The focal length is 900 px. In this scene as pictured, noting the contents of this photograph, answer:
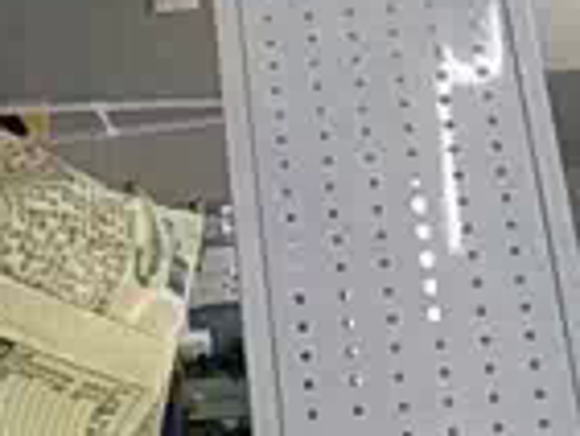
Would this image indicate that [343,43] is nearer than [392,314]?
No

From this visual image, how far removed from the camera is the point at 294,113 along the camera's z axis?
1.812ft

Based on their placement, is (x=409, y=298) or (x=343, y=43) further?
(x=343, y=43)

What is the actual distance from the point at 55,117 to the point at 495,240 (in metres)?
1.969

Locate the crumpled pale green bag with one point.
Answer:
(2, 339)

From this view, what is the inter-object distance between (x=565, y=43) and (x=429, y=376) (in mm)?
2048

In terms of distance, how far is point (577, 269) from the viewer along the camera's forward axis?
532 mm

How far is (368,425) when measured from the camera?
50.0 centimetres

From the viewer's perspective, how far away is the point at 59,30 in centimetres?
238.5

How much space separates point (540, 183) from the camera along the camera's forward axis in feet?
1.798

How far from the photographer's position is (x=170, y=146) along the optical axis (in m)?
2.656

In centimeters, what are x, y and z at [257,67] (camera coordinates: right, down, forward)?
(-2.2, -9.3, 55.9)

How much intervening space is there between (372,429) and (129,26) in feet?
6.736

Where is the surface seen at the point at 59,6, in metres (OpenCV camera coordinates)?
(-0.636, -0.581, 2.403)

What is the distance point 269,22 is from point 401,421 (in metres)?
0.256

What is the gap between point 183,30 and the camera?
94.30 inches

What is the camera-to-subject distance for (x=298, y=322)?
514 mm
